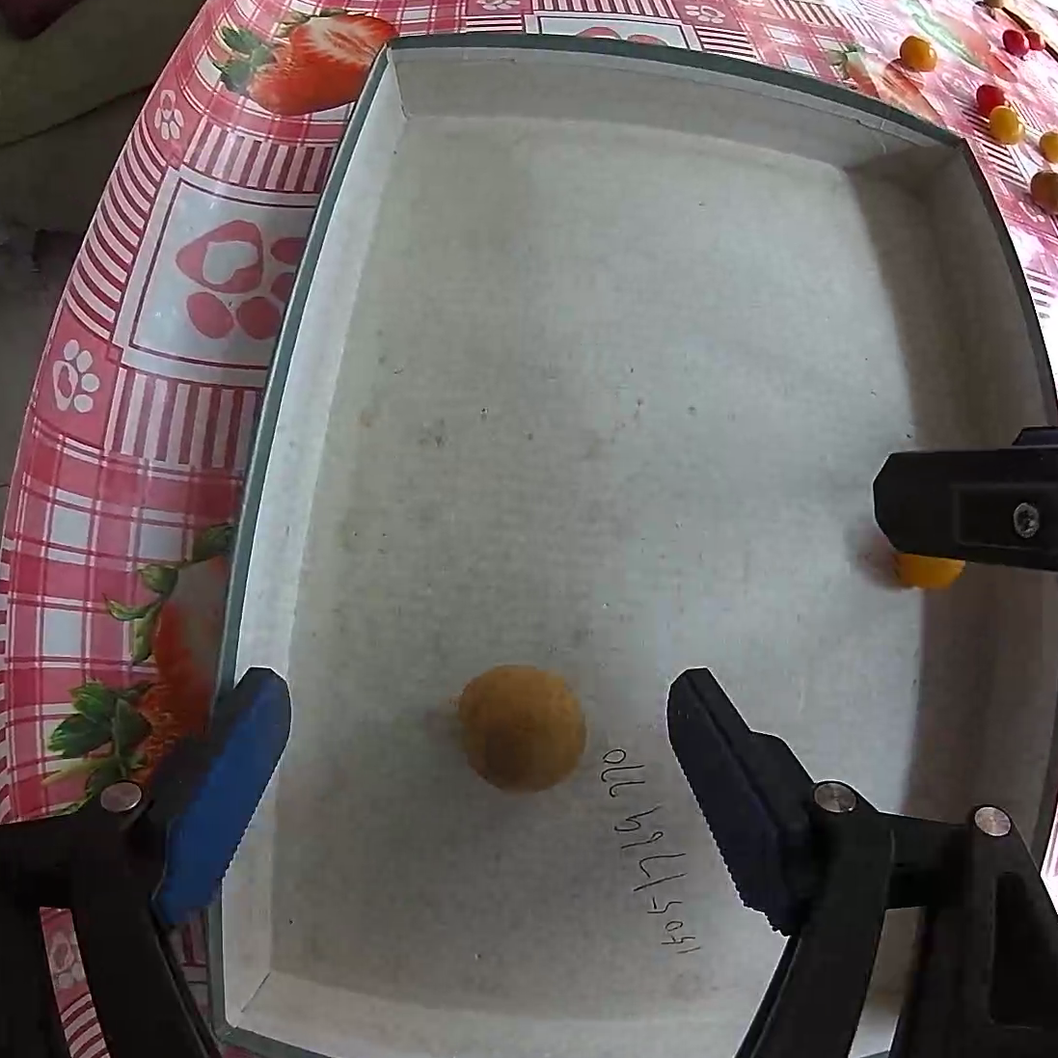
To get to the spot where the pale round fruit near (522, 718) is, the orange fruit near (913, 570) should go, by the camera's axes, 10.5 centimeters left, 2.6 centimeters down and 1.1 centimeters back.
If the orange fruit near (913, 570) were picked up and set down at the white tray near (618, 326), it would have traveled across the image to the left.
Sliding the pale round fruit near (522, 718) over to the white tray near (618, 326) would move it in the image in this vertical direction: up.
